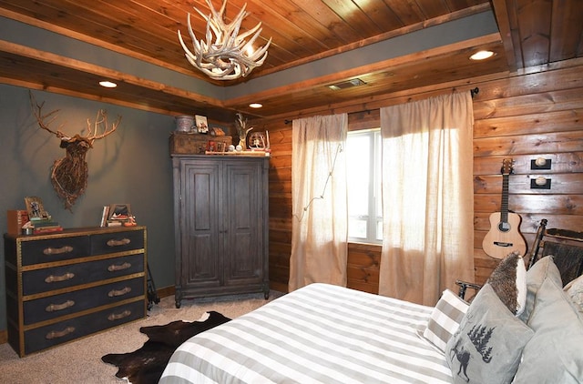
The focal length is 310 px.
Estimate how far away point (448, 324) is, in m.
1.598
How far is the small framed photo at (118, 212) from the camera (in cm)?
333.0
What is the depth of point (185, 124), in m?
3.809
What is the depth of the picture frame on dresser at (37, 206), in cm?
282.4
